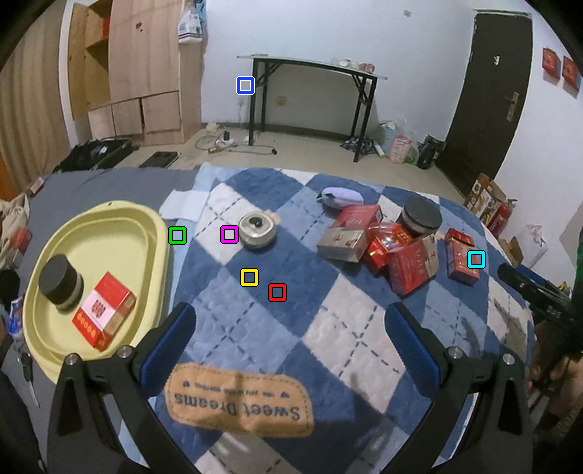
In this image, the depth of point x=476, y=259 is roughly 27.3 cm.
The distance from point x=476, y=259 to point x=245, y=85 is 208.3 cm.
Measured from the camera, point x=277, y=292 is 25.4 cm away.
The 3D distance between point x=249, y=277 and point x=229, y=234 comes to 7.4 cm.
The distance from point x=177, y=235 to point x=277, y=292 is 16.5 cm.
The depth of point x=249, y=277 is 26.4 cm.
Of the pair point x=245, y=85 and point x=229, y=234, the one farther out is point x=245, y=85.
